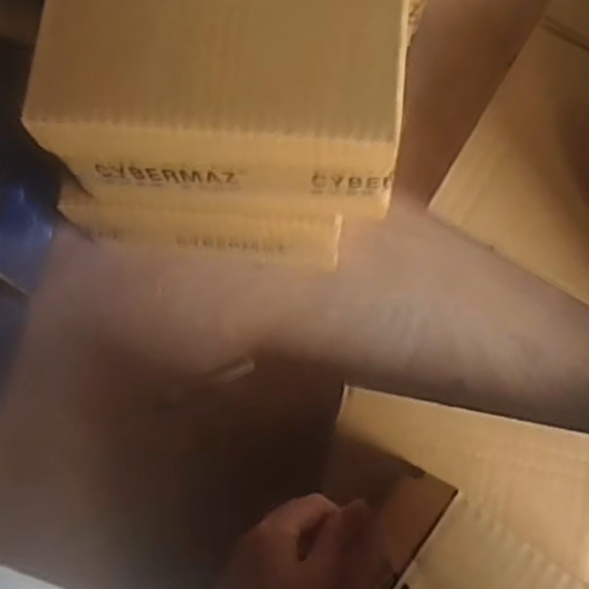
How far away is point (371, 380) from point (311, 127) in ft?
0.983

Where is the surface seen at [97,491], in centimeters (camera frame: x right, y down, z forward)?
(-16.5, 16.4, 61.1)

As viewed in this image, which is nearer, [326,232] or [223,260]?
[326,232]

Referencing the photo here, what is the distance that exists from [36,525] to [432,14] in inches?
22.95

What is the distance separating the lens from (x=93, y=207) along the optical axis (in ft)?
1.721

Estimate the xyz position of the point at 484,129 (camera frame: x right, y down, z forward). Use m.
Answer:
(0.168, -0.146, 0.630)

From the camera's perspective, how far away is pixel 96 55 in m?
0.386

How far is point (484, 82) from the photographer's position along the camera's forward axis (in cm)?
64.2

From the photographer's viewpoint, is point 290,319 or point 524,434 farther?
point 290,319

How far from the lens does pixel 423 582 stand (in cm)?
35.9

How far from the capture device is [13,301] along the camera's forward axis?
602mm

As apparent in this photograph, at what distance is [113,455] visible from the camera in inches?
24.31

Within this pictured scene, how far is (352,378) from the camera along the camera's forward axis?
624mm

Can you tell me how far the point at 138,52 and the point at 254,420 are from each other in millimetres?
344

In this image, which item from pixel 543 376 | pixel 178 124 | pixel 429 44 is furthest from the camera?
pixel 429 44

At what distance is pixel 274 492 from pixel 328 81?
1.220 feet

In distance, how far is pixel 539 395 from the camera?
60.8cm

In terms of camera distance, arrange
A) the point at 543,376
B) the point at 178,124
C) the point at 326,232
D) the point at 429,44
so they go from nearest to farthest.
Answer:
the point at 178,124 < the point at 326,232 < the point at 543,376 < the point at 429,44

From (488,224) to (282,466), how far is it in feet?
0.894

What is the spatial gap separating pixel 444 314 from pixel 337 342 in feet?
0.311

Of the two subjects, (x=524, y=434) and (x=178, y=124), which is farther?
(x=524, y=434)

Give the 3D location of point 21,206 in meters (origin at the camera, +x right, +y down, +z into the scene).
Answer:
(-0.221, -0.072, 0.581)

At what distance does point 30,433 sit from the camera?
612 millimetres
